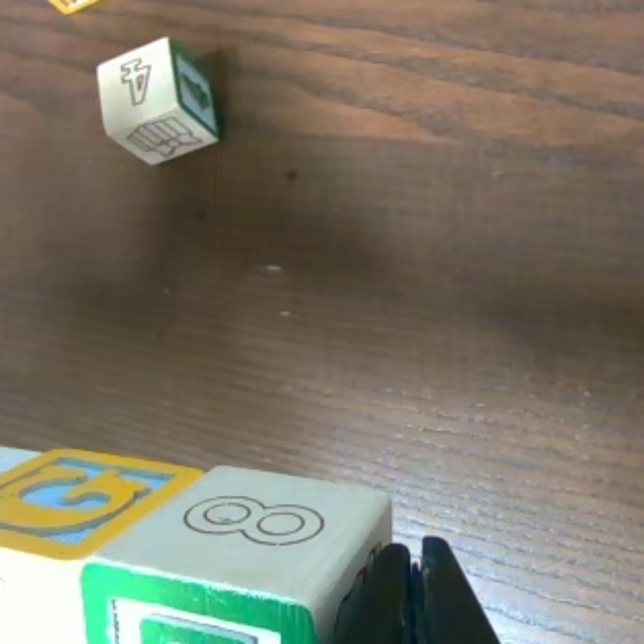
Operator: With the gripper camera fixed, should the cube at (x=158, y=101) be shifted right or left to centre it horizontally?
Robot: right
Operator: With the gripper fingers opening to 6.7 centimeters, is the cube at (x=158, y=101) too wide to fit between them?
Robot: no
